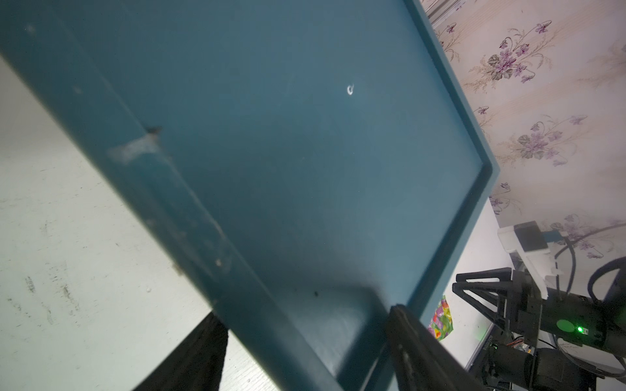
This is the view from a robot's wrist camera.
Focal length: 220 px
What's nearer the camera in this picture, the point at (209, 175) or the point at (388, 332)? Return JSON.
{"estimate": "point at (209, 175)"}
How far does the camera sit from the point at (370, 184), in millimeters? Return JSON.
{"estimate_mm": 113}
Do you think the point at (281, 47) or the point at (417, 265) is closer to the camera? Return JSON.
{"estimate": "point at (281, 47)"}
